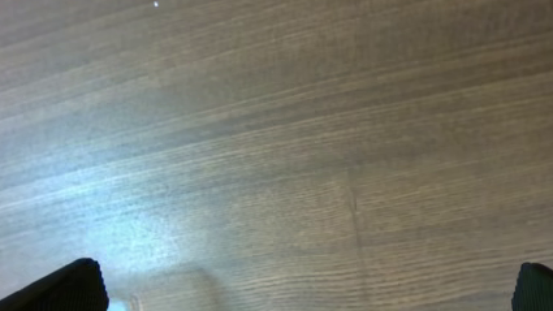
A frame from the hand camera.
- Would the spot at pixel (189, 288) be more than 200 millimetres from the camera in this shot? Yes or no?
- yes
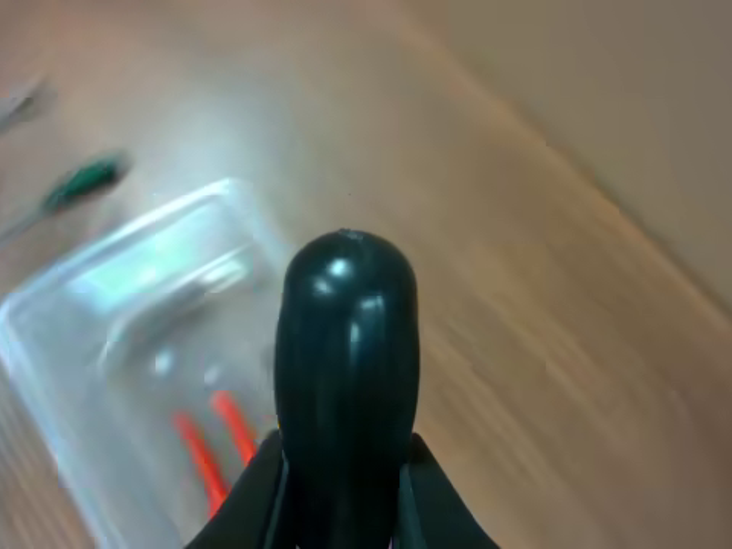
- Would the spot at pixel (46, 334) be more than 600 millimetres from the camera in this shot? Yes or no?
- no
